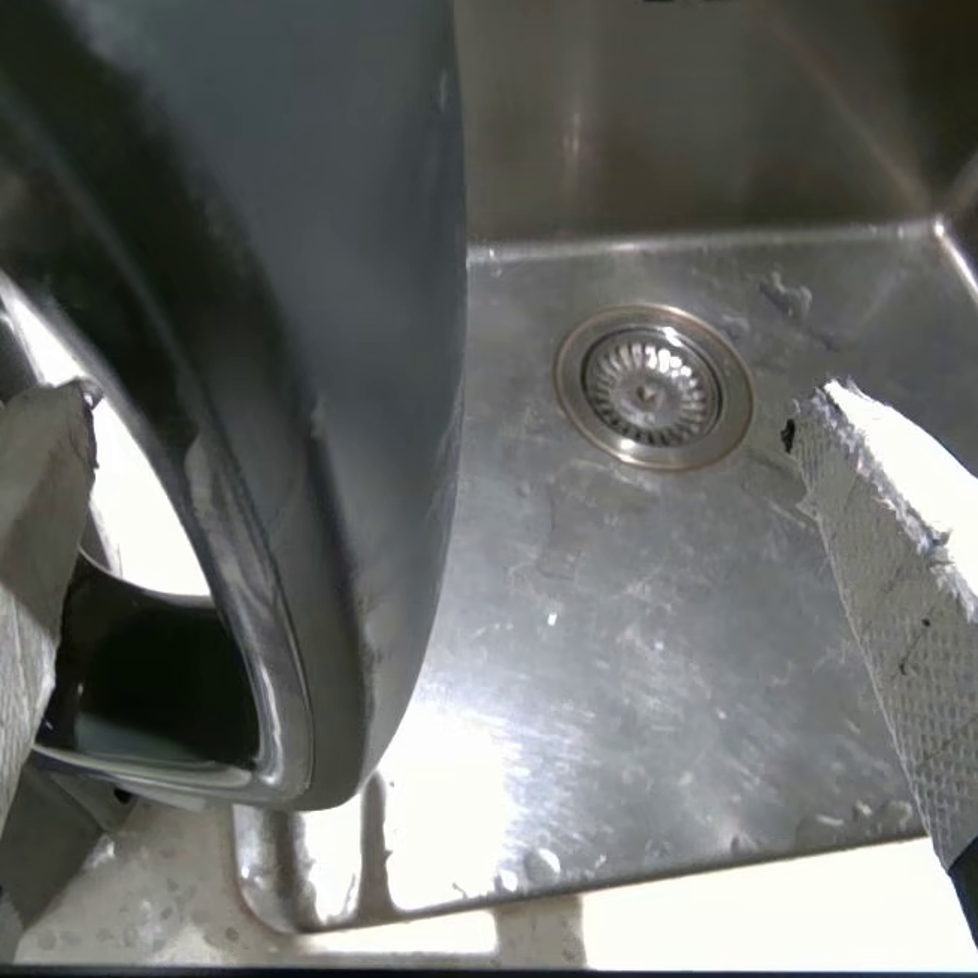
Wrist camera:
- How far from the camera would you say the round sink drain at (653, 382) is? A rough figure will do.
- ~58 cm
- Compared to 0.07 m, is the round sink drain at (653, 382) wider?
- Yes
